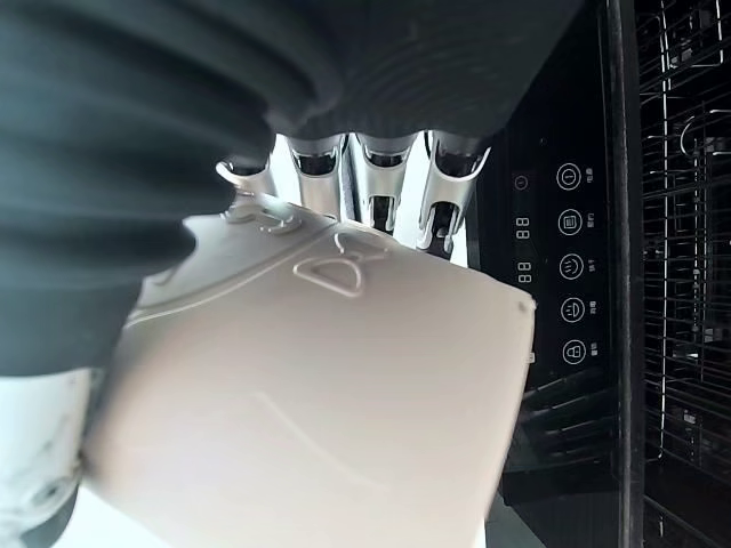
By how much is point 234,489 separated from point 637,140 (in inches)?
10.68

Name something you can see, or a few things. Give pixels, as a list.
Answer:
- cup (310,389)

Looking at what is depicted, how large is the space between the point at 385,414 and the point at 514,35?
74mm

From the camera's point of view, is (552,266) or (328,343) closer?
(328,343)

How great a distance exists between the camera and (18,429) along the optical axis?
2.40 inches

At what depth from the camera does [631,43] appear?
0.21m

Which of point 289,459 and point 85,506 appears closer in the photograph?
point 289,459

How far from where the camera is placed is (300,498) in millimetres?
73

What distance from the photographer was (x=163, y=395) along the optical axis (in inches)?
2.98

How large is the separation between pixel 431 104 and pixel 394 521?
0.281 feet

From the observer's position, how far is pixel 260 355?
8.0 cm

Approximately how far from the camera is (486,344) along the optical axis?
0.09 meters

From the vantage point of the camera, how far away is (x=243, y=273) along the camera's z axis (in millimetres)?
90

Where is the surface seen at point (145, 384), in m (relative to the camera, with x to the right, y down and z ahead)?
(-0.042, 0.019, 0.077)

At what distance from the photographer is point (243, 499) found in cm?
7.2

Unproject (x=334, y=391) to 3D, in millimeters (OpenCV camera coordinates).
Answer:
(-3, 21, 78)

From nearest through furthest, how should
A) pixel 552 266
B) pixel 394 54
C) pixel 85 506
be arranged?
pixel 394 54 → pixel 85 506 → pixel 552 266

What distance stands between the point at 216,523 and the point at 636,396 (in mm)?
258
